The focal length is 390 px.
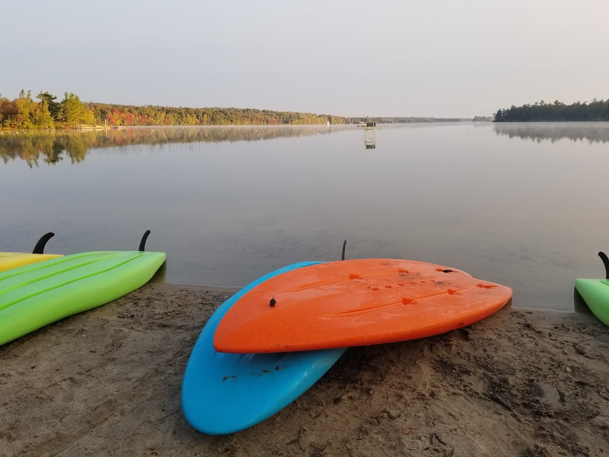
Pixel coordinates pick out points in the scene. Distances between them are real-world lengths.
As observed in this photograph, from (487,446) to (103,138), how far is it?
92.9ft

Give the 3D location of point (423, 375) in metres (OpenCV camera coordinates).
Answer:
(0.66, 0.82, 2.20)

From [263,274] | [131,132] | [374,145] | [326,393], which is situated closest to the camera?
[326,393]

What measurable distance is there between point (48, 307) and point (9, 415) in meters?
1.01

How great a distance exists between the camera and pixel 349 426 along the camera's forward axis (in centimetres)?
179

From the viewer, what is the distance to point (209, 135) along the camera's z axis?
31.7m

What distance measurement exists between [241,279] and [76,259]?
1.51m

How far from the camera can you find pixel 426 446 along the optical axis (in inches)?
66.0

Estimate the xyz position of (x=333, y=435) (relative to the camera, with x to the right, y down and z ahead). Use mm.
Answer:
(131, 916, 1747)

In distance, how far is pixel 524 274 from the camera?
148 inches

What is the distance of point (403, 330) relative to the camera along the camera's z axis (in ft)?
7.29

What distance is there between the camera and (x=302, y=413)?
74.3 inches

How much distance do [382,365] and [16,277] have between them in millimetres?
2821

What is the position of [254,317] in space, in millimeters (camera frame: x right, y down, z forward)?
(-263, 466, 2064)

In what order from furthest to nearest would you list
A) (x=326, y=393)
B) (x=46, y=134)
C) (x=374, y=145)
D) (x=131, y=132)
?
(x=131, y=132)
(x=46, y=134)
(x=374, y=145)
(x=326, y=393)

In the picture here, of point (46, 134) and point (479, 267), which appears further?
point (46, 134)

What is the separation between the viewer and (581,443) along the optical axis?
1.69m

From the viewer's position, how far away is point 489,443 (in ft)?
5.55

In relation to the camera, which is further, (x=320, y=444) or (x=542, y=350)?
(x=542, y=350)

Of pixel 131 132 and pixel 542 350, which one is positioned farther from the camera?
pixel 131 132

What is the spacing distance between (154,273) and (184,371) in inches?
75.3

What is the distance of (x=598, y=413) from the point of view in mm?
1871

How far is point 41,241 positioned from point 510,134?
99.4ft
